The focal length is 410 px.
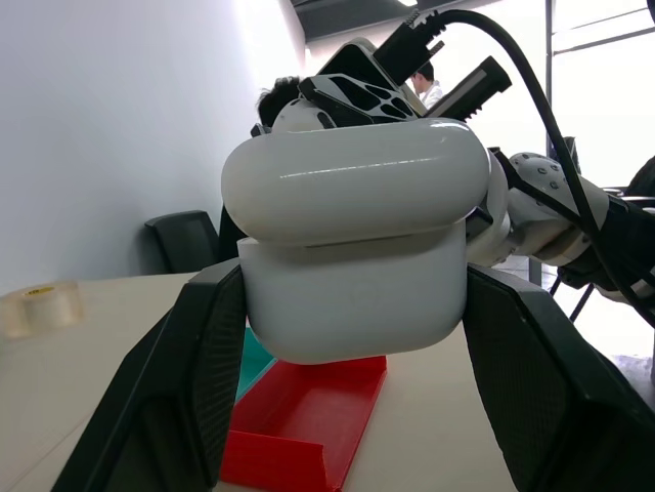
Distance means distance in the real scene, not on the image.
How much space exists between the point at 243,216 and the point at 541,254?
0.248m

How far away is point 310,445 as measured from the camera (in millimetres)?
230

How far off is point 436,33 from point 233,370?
17.2 cm

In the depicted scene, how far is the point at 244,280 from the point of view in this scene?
9.3 cm

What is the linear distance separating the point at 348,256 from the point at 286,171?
2.3 centimetres

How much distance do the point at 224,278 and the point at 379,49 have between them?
151 millimetres

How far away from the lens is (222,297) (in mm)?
78

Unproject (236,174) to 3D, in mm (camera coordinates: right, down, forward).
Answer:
(-16, -13, 75)

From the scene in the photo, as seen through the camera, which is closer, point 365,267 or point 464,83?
point 365,267

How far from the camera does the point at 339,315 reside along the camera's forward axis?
88 mm

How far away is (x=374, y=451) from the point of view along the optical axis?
0.300 meters

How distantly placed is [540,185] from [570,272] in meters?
0.073

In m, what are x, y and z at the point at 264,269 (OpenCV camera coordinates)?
(-0.013, 0.005, 0.088)

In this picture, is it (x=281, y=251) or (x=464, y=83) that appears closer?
(x=281, y=251)

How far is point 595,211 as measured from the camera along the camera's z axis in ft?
0.805

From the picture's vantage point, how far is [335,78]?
0.565ft

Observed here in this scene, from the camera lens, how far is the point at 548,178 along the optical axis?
0.832 ft

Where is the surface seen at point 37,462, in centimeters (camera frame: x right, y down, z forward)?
(-23.7, 17.8, 33.2)

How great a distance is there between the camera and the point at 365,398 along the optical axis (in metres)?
0.349

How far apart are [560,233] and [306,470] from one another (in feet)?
0.693

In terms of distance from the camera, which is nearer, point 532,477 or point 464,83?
point 532,477
